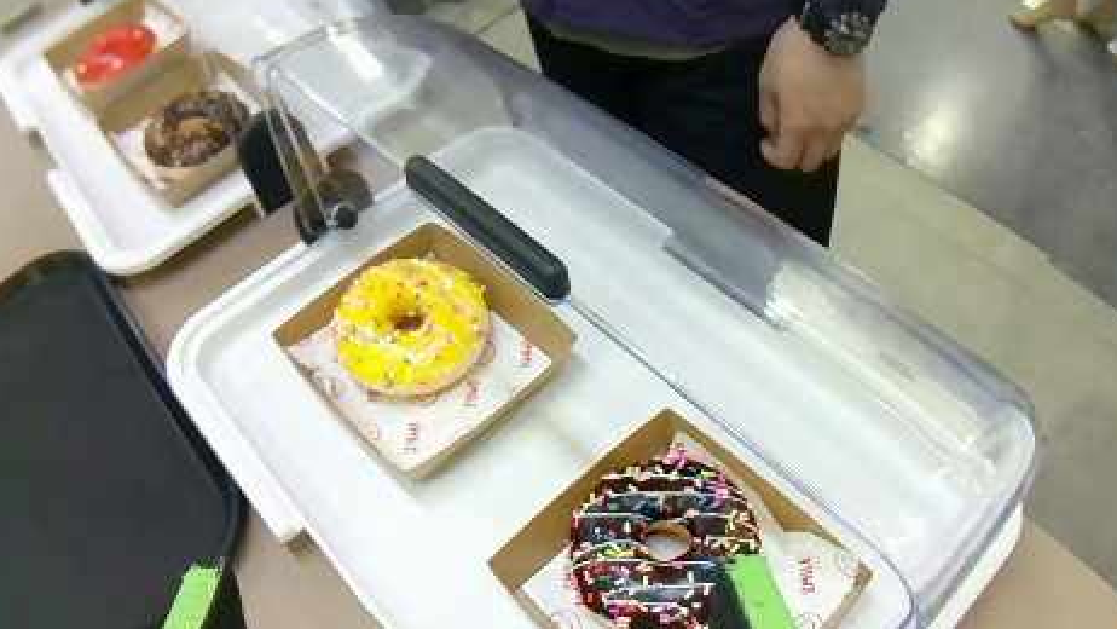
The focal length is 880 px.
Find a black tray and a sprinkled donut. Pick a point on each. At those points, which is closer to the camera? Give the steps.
Black tray: at (39, 489), depth: about 51.2 cm
Sprinkled donut: at (680, 497), depth: about 41.8 cm
Depths: 41.8 < 51.2
Closer to the camera: sprinkled donut
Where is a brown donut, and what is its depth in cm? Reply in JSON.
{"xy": [197, 127], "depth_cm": 67.9}
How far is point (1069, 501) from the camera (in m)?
1.260
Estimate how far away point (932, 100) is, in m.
1.928
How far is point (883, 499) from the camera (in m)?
0.443
